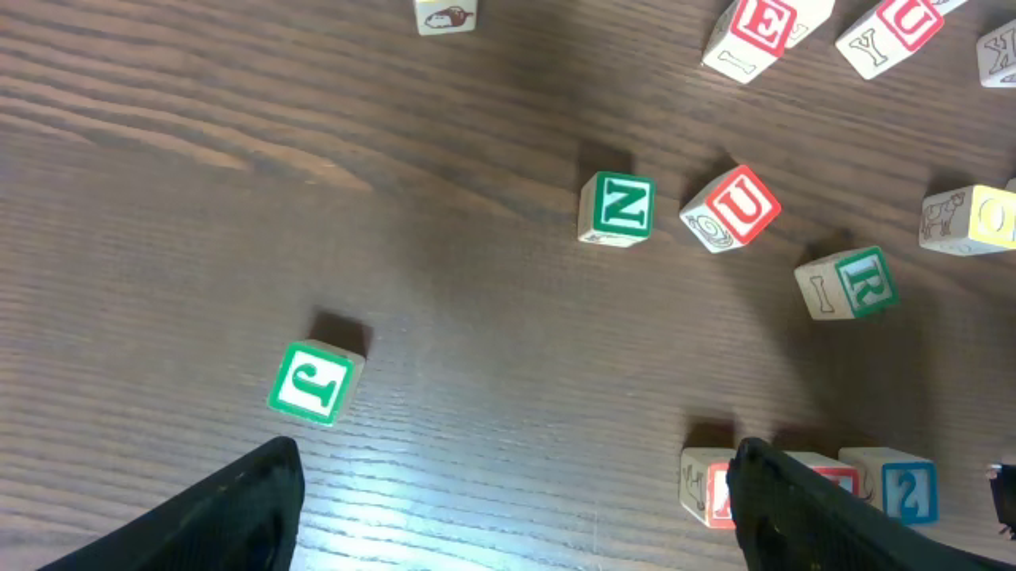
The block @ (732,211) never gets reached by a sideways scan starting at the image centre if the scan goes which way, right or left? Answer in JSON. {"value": "left"}
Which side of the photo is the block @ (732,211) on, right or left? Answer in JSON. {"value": "right"}
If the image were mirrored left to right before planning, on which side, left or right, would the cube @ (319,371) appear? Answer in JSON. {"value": "right"}
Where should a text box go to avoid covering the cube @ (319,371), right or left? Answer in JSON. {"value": "right"}
